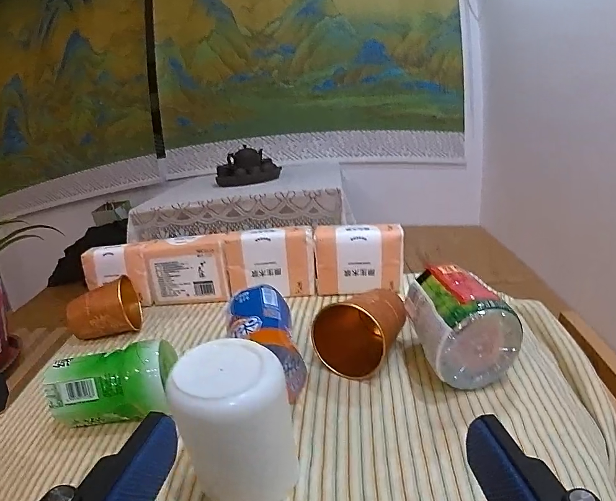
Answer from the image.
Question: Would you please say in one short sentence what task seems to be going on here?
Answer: A gripper seems to be getting ready to pick up or tidy the items on the striped cloth.

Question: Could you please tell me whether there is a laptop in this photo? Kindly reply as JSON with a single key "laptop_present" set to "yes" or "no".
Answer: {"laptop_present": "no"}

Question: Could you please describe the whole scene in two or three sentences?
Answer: Several containers, including a white one, two copper-colored cups and some bottles or jars, are spread over a striped cloth, with a row of orange and white packages behind them. In the background, a dark teapot on a tray sits on a table with a lacy white cloth, beneath a large landscape picture in green, gold and blue. The dark tips of a gripper are visible at the bottom of the view.

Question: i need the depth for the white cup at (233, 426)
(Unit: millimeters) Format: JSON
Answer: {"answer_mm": 182}

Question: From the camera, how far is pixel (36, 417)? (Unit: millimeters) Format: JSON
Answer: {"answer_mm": 287}

